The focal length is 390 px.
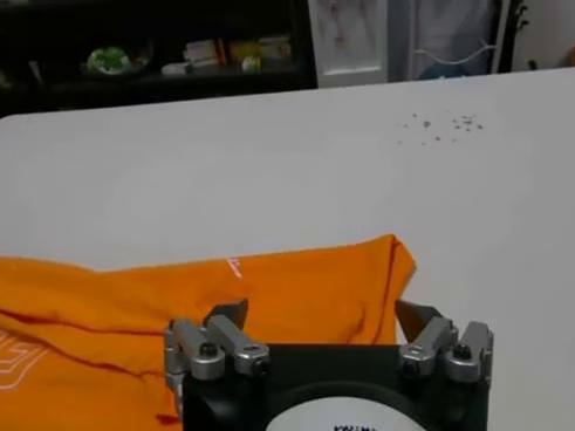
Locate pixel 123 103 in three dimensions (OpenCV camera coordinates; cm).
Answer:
(-92.4, -63.1, 223.2)

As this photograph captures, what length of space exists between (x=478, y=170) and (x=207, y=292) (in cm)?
33.3

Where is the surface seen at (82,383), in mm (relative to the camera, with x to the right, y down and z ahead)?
(-164, 134, 314)

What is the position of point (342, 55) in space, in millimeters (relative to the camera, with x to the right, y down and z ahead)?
(225, -648, 1569)

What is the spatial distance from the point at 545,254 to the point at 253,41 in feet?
5.857

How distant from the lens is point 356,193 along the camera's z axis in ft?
1.481

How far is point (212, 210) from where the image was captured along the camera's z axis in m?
0.474

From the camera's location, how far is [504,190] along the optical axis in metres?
0.411

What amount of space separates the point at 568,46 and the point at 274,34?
1331 millimetres

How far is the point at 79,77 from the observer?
205.4 cm

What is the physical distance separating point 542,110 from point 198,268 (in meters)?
0.500

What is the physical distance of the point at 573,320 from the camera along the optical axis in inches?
11.31

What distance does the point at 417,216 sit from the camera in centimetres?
40.4

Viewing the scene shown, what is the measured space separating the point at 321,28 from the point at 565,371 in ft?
4.934

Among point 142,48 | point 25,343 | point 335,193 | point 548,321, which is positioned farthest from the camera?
point 142,48

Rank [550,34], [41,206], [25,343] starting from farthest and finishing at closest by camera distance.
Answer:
[550,34], [41,206], [25,343]

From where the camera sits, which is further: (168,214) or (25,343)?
(168,214)

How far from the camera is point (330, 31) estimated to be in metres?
1.513

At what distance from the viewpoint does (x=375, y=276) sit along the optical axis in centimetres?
33.0

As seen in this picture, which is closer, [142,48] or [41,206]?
[41,206]

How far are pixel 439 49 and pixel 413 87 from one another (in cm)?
137.1

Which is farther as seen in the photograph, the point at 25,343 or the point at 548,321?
the point at 25,343

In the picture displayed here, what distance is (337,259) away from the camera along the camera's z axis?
1.160 ft
